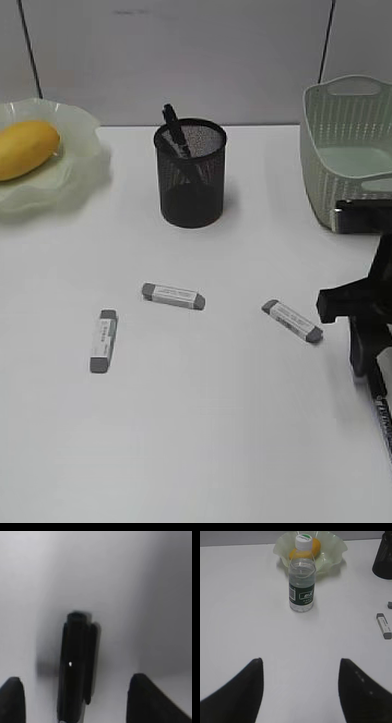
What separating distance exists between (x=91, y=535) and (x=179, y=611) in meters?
0.043

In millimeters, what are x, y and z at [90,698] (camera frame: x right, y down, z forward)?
(-2, 31, 138)

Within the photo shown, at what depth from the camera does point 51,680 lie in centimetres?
13.8

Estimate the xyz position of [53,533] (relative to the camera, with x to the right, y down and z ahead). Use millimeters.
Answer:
(-14, -32, 111)

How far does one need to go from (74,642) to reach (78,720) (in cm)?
3.9

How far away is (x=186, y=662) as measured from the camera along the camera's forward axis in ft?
0.437

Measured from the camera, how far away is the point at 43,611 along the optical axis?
0.407 feet

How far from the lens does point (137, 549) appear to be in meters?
0.113

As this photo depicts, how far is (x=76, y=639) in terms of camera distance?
11.9 cm

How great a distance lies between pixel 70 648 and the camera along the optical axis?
12.0 cm

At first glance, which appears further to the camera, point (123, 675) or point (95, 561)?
point (123, 675)

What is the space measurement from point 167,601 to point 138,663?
0.029 meters

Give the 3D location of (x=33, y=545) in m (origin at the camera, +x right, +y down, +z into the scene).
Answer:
(-0.022, -0.028, 0.113)

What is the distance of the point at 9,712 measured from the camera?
0.310 ft

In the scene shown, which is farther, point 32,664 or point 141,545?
point 32,664

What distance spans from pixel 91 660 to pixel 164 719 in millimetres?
47

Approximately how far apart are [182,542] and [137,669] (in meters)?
0.053

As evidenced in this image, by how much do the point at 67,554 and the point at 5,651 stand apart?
0.158ft

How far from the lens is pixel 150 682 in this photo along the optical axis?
0.369 feet

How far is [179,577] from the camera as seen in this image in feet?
0.386
